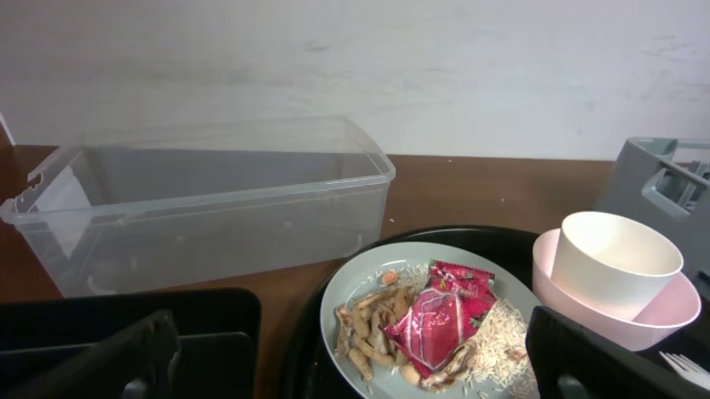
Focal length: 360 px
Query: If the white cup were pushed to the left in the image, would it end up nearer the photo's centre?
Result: yes
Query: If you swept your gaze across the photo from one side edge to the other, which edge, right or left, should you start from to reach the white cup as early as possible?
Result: right
